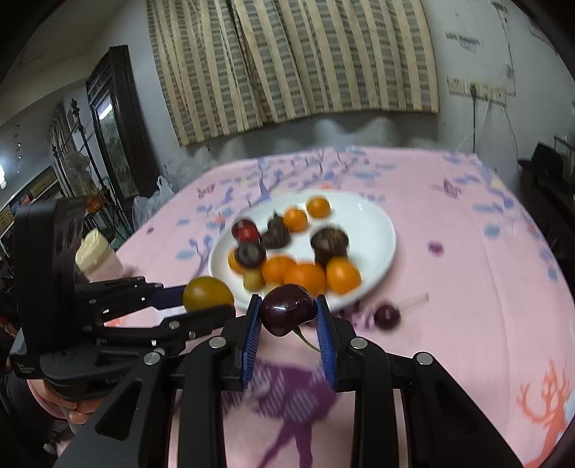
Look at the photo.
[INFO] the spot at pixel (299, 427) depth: 14.2 centimetres.
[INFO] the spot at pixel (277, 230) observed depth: 32.6 centimetres.
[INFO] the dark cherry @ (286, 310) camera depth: 10.5 centimetres.
